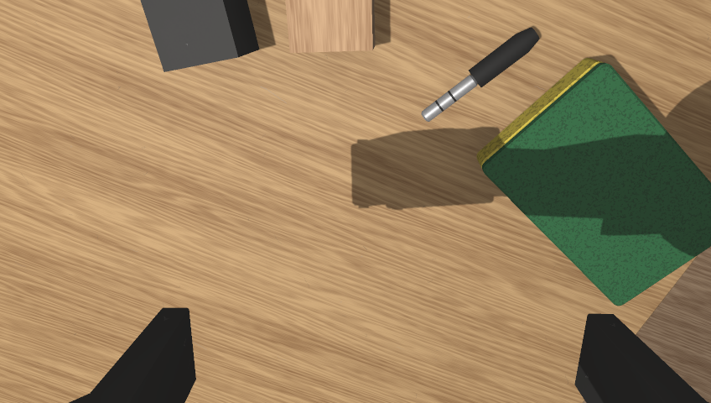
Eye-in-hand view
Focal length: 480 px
### The gripper should point straight at the plug. How far must it move in each in-plane direction? Answer in centimetres.
right by 5.2, up by 6.9

### How far does the arm still need to advance before the fingertips are even with the sponge @ (604,181)? Answer in centimetres. Leave out the unit.
10.2

### Left/right offset of the block @ (199,31) with respect to the end effector? Answer in centimetres.
left by 7.5

### Does the end effector need a leftward or rightward shift to align with the sponge @ (604,181)?
right

### Identify whether the end effector should move up or down in the wrist image to point at the sponge @ (604,181).
up

### how far do the fingers have to go forward to get to the block @ (199,31)
Answer in centimetres. Leave out the unit.
10.1

### How deep is the plug relative to the fingertips, in the gripper's pointing direction? Answer in centimetres. Leave out the unit.
11.7

### How far sideways must you move the gripper to be aligned with the spot at (528,320)? Answer in centimetres.
right by 9.4

